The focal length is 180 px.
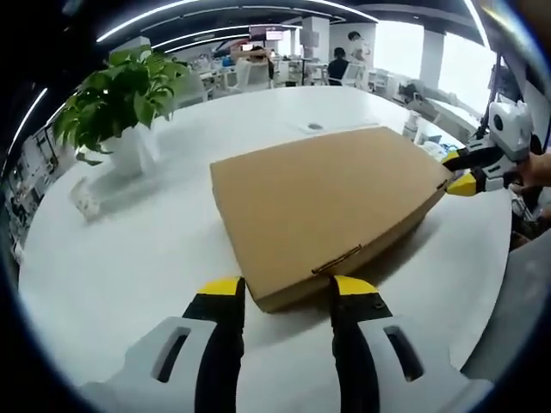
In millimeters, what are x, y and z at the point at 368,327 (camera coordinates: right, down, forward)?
(33, 49, 51)

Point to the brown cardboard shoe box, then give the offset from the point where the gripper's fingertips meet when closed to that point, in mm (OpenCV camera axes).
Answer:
(327, 198), offset (39, -51, 24)

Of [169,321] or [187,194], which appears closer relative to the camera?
[169,321]

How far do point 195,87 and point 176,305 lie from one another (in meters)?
2.61

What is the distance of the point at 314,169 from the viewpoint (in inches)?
6.91

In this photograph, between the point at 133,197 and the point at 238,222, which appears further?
the point at 133,197

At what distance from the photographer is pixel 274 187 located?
0.16 metres

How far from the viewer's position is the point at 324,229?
127 millimetres

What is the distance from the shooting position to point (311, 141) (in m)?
0.21

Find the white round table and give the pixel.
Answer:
[129,249]

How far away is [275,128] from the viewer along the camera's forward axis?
0.46 m

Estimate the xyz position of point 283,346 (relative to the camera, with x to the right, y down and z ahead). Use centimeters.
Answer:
(0.1, 14.5, 13.5)

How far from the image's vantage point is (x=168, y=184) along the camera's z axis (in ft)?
1.03

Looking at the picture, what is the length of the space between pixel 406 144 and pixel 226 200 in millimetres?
255

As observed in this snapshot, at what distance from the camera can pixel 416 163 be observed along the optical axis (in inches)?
7.33

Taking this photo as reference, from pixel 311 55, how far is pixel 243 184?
4.11 m

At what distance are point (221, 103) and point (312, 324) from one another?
84.6cm

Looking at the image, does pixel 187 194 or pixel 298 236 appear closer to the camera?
pixel 298 236

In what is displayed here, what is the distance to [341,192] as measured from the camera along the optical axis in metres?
0.15

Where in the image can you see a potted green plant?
(116, 95)
